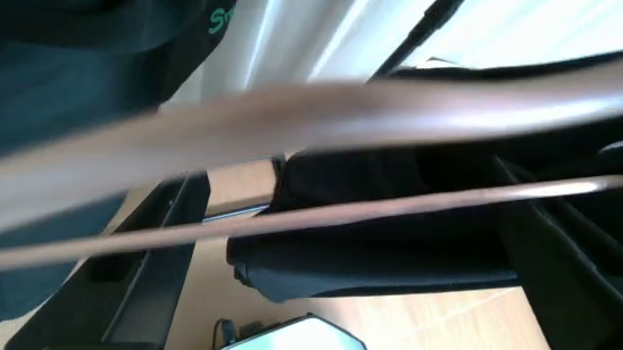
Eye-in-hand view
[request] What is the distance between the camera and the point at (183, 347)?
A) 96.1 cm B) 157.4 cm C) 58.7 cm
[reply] A
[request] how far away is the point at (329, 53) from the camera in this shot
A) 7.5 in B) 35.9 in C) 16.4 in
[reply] B
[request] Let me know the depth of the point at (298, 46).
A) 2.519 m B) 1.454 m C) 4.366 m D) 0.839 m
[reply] D
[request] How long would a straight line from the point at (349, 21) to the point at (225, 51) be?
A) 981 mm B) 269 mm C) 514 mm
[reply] B
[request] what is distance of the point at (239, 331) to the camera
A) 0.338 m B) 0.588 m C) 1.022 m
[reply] C
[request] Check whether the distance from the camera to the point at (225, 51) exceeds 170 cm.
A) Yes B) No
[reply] B
